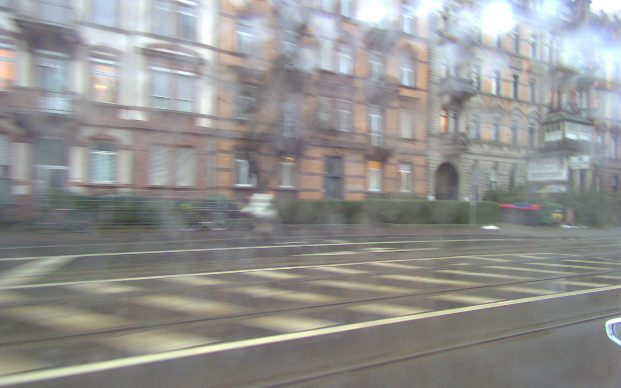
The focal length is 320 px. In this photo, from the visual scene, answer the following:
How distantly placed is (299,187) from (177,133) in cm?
737

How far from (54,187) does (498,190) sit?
27.8 metres

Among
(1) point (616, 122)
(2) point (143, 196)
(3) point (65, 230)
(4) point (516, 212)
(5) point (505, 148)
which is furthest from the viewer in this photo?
(1) point (616, 122)

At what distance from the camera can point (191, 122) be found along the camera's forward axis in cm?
1680

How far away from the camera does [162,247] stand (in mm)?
12410

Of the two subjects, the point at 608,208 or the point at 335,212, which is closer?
the point at 335,212

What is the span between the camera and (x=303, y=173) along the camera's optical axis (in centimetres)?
1951

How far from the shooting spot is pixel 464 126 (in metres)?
24.5

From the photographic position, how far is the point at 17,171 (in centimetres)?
1421

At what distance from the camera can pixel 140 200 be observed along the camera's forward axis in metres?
12.3

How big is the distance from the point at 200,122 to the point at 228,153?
212 cm

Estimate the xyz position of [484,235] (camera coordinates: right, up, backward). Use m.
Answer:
(9.39, -2.05, -17.49)

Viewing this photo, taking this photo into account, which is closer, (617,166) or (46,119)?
(46,119)

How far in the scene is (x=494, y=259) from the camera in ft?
26.0

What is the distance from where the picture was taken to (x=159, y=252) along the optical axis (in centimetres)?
1231

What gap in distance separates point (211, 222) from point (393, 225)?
864 centimetres

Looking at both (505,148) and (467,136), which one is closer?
(467,136)

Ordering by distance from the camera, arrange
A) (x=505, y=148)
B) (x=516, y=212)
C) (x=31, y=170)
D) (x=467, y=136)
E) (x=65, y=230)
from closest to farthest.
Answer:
(x=65, y=230) → (x=31, y=170) → (x=516, y=212) → (x=467, y=136) → (x=505, y=148)

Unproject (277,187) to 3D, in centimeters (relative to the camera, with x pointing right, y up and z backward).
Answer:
(-210, 50, -1886)

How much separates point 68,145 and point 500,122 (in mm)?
29282

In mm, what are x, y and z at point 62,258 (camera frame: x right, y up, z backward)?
(-8686, -2080, -11042)

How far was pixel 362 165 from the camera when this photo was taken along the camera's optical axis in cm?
2119

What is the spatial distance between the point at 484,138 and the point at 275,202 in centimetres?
2185
